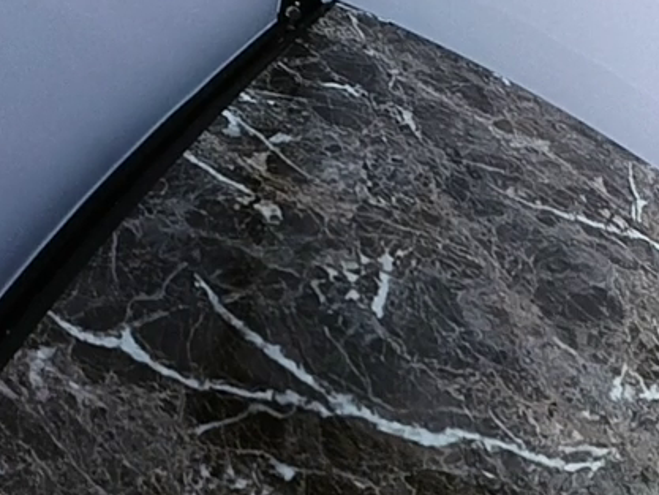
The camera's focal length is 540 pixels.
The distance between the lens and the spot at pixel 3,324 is 22.3 cm.
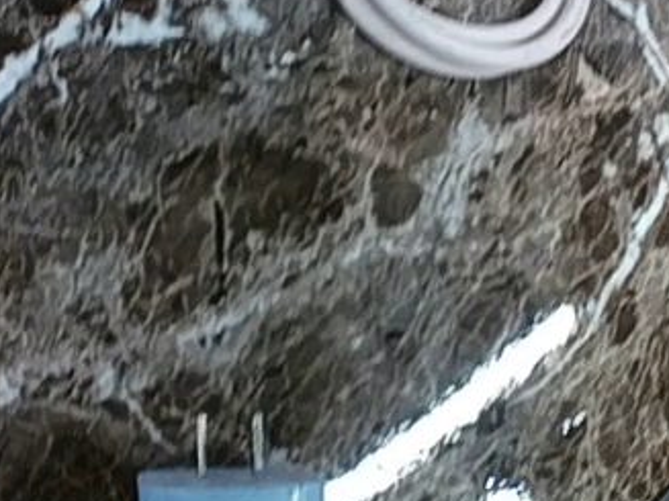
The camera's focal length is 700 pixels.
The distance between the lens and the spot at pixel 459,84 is 20.3 cm.
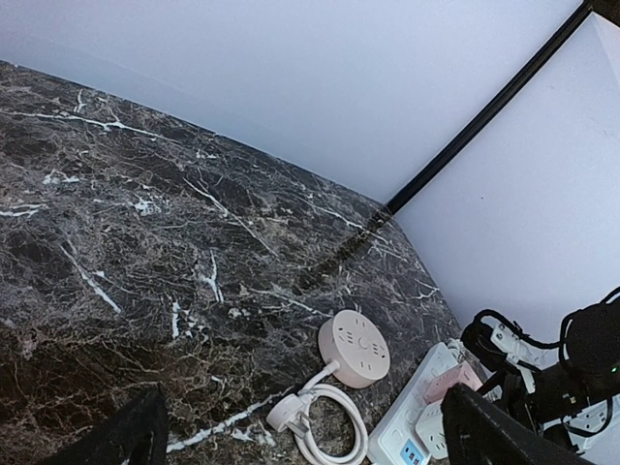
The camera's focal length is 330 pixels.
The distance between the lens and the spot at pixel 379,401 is 37.9 cm.
